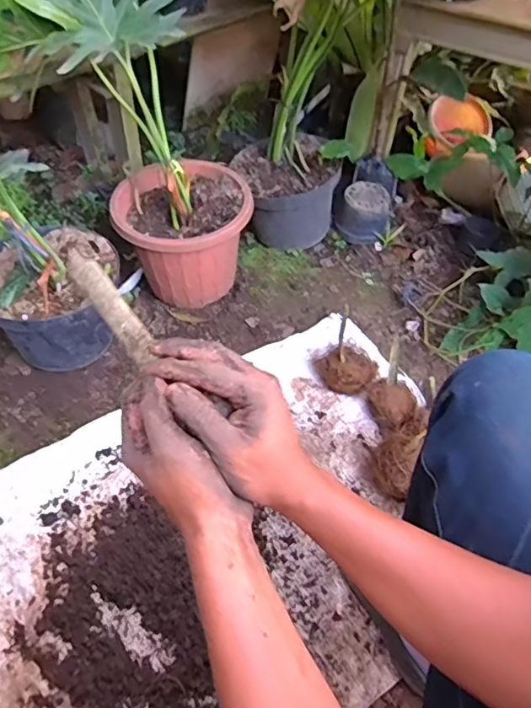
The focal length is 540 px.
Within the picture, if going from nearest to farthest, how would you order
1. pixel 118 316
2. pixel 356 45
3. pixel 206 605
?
pixel 206 605 → pixel 118 316 → pixel 356 45

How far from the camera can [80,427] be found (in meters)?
1.02

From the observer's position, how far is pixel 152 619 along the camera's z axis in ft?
2.54

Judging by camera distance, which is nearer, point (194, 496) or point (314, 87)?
point (194, 496)

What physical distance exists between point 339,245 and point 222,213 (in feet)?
1.30

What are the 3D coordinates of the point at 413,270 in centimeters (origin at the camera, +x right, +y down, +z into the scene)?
(37.1, -20.8, 134.9)

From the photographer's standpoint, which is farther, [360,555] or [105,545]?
[105,545]

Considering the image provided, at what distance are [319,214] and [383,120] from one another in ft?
1.23

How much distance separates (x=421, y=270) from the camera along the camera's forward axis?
134.8 cm

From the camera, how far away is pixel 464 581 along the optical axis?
383 mm

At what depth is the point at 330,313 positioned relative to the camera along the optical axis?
1.19 m

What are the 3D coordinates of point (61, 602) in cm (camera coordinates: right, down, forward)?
(-30.0, 36.4, 78.7)

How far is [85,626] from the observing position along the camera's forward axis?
0.77 m

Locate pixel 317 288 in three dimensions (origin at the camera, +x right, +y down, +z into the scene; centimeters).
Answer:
(12.3, -15.6, 127.9)

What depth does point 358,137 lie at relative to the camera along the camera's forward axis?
144.2cm

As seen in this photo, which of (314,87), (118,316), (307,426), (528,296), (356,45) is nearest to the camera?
(118,316)

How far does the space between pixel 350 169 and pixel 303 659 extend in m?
1.38

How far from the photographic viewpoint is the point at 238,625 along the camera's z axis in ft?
1.19

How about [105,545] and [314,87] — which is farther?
[314,87]

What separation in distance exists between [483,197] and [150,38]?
94.1 centimetres

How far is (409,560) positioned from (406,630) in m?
0.05

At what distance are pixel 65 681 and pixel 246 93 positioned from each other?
1.82 meters

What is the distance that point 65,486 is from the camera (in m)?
0.92
